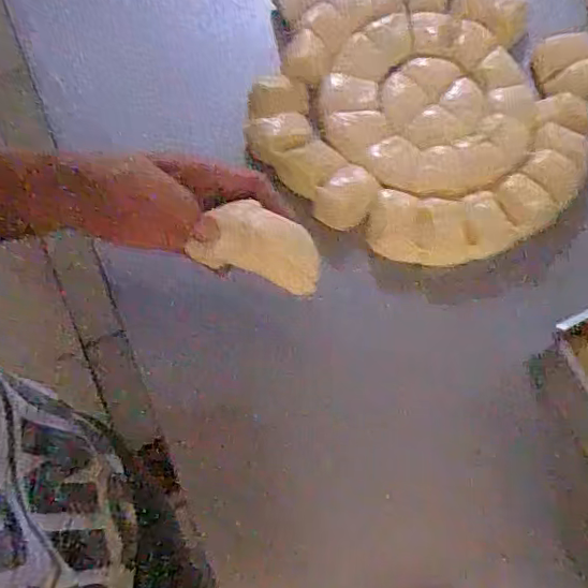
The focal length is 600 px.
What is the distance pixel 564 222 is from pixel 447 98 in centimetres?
14.1

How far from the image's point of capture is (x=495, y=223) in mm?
468

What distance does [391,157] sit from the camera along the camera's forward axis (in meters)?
0.485

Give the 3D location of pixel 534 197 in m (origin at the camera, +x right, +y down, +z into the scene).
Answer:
(0.189, -0.075, 0.469)

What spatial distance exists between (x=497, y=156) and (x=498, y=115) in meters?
0.038

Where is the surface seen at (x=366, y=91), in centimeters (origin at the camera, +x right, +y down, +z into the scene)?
(6.2, -17.2, 50.9)

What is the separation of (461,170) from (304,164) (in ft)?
0.413

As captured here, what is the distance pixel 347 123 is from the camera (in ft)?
1.638

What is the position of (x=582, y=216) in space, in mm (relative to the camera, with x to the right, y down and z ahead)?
(224, -61, 466)

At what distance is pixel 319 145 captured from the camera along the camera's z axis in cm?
49.2

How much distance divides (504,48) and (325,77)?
6.41 inches

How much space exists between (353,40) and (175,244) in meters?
0.284

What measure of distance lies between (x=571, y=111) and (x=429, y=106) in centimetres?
11.8

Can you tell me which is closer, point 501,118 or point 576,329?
point 576,329

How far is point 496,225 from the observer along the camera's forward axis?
468mm

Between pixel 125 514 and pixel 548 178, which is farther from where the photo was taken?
pixel 548 178

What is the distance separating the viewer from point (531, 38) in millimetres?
539

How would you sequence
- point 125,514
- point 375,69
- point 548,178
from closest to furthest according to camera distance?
point 125,514 → point 548,178 → point 375,69

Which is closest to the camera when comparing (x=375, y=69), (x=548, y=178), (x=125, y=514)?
(x=125, y=514)

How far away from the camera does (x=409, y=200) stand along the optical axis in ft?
1.556

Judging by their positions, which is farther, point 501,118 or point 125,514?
point 501,118

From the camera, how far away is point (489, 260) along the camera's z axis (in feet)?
1.523

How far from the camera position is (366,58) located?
52.4 centimetres
